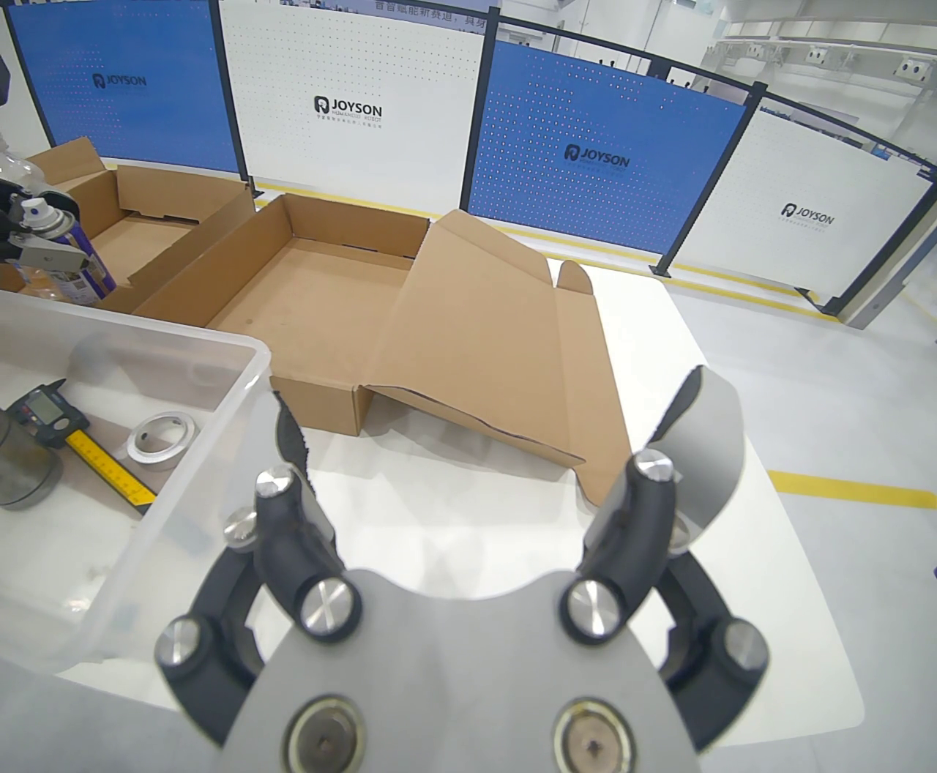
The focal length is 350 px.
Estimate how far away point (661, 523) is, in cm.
7.1
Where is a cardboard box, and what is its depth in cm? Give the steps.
Position in the image: (466, 334)
Edges: (187, 267), (613, 380)
Apparent size = sqrt((613 - 187)^2 + (380 - 267)^2) = 441 px
Actual size ≈ 48.0 cm
Distance from the camera = focal length * actual size / apparent size = 350 * 48.0 / 441 = 38.1 cm
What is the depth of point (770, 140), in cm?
186.3
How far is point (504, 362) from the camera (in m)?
0.359
